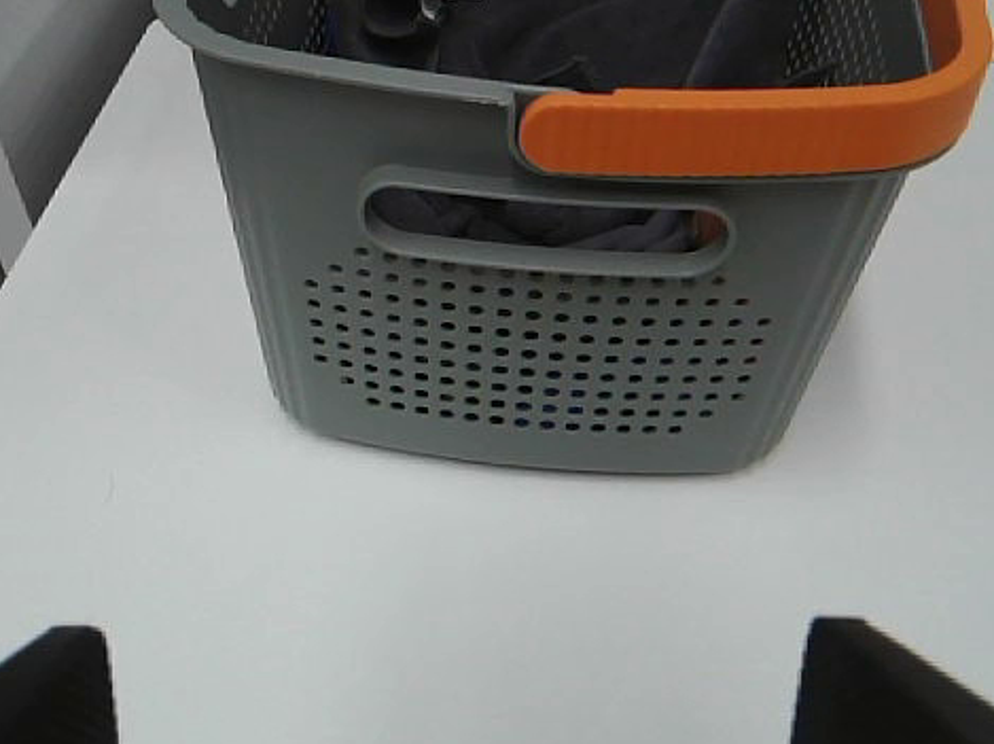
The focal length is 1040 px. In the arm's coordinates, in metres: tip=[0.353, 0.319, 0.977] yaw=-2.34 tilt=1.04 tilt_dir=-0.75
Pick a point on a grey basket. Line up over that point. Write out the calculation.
Grey basket: at (522, 363)
Going straight down, the gripper lands: below the image
Offset right in the image ≈ 0.026 m
Offset up in the image ≈ 0.212 m
Image right, in the arm's axes = (cos(yaw), sin(yaw)) = (cos(-2.34), sin(-2.34)) = (-0.696, -0.718)
Image up, in the arm's axes = (-sin(yaw), cos(yaw)) = (0.718, -0.696)
Move = offset right · image right + offset up · image up = 0.026 · (-0.696, -0.718) + 0.212 · (0.718, -0.696) = (0.134, -0.166) m
Goal = tip + move = (0.353, 0.319) + (0.134, -0.166) = (0.487, 0.153) m
Distance to move = √(0.134² + (-0.166)²) = 0.213 m
Lined up before the move (within 0.02 m)? 0.213 ≥ 0.02, so no
